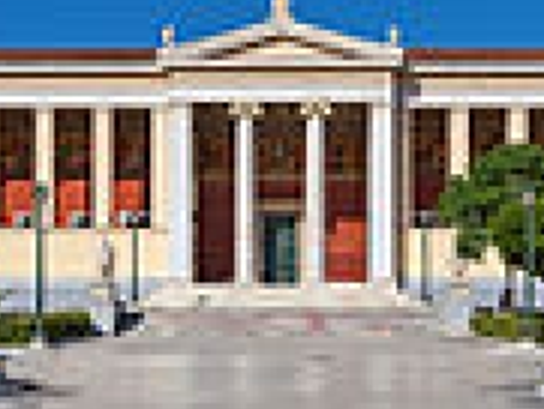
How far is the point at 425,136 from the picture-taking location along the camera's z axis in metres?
77.1

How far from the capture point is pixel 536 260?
5098 cm

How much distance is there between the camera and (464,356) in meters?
38.2

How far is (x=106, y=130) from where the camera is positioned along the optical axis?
74.6 metres

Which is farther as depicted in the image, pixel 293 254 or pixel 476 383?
pixel 293 254

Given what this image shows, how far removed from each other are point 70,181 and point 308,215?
11758mm

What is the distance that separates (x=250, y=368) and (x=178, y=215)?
1575 inches

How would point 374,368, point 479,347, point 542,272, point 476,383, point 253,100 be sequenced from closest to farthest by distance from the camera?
point 476,383 → point 374,368 → point 479,347 → point 542,272 → point 253,100

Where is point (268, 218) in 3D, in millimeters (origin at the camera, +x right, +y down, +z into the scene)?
(-135, 609, 77388)

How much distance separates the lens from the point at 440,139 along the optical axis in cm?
7711

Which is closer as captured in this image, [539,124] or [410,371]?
[410,371]

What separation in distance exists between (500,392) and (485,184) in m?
37.7

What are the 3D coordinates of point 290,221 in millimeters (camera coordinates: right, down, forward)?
(828, 747, 77391)

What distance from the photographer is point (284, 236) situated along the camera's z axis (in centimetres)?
7744

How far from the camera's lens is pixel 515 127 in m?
73.7

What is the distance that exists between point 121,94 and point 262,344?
31.1 meters

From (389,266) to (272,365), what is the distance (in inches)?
1516

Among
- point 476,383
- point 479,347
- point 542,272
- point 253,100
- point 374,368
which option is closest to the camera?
point 476,383

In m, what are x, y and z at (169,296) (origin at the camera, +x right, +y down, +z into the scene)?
(-4.07, 3.64, 67.59)

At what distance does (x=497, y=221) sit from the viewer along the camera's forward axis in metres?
52.1

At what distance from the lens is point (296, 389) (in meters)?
26.0

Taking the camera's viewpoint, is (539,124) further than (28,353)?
Yes

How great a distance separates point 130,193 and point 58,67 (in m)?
6.93
